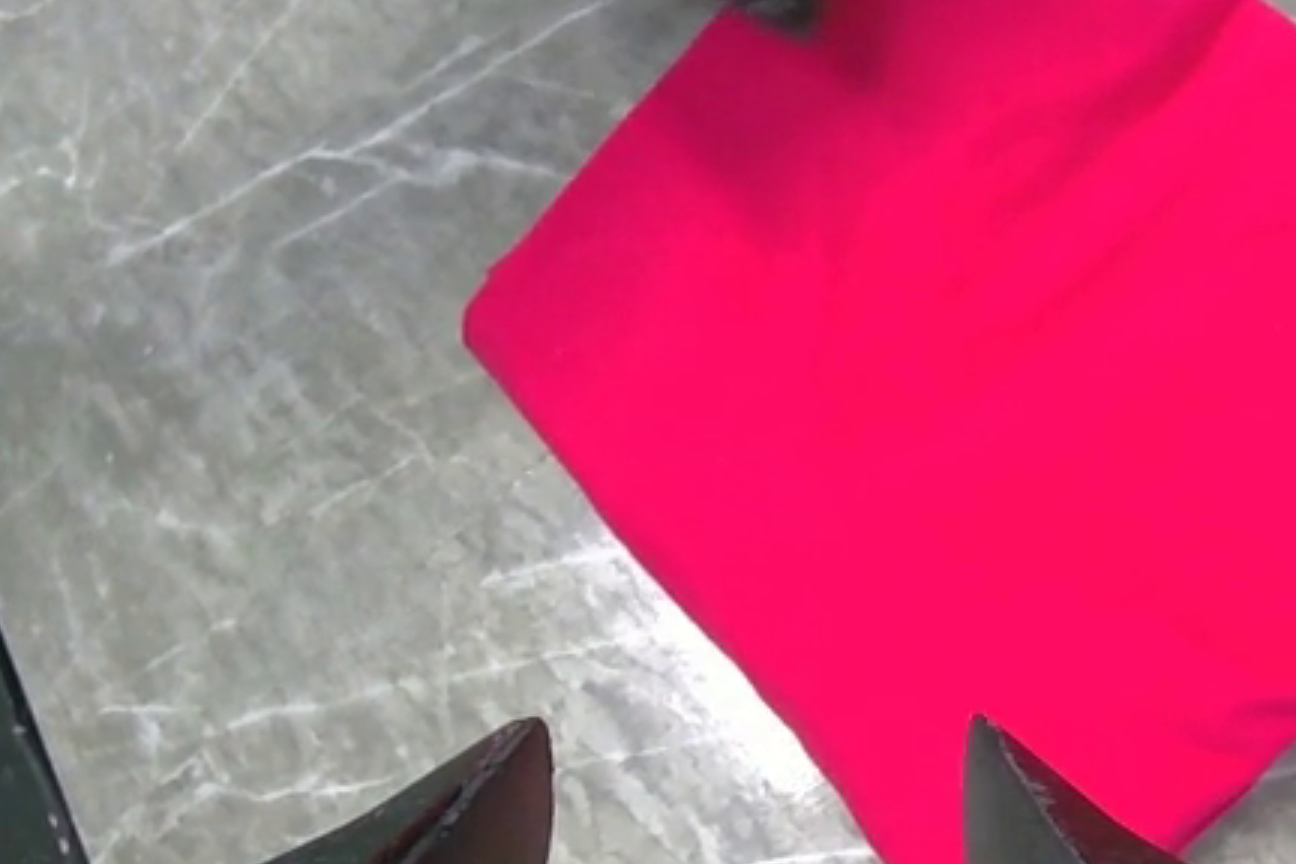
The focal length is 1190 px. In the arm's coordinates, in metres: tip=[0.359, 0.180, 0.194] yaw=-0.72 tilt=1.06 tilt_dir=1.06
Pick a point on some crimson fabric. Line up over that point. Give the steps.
Crimson fabric: at (1042, 355)
Spot straight below the gripper: (1018, 770)
Error right in the image ≈ 0.013 m
Error up in the image ≈ 0.107 m
Image right, in the arm's axes = (cos(yaw), sin(yaw)) = (cos(-0.72), sin(-0.72)) = (0.752, -0.659)
Image up, in the arm's axes = (-sin(yaw), cos(yaw)) = (0.659, 0.752)
Move = error right * image right + error up * image up = 0.013 * (0.752, -0.659) + 0.107 * (0.659, 0.752) = (0.080, 0.072) m
Goal = tip + move = (0.359, 0.180) + (0.080, 0.072) = (0.439, 0.252) m
Length of the move = sqrt(0.080^2 + 0.072^2) = 0.108 m
Lined up already (within 0.02 m)? 0.108 >= 0.02, so no
